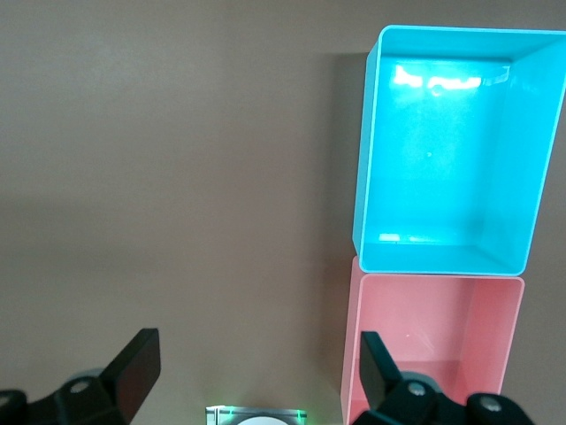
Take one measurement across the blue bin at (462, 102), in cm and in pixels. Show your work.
True size ≈ 32.0 cm
Edges: (449, 272), (469, 29)
Apparent size = √((469 − 449)² + (272 − 29)²) = 244 px
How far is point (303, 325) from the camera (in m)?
0.62
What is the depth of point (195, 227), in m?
0.57
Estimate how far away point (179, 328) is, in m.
0.62
